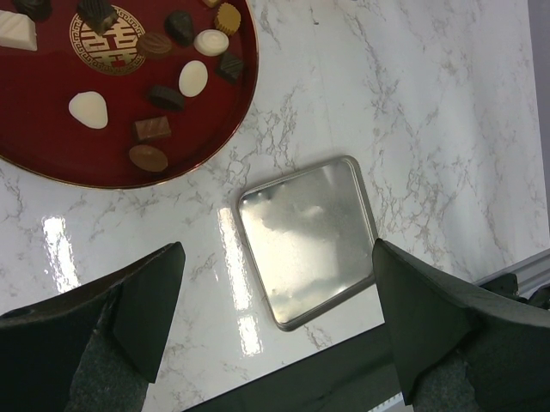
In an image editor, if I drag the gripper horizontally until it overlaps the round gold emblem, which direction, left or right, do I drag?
left

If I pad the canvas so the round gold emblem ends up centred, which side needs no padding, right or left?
right

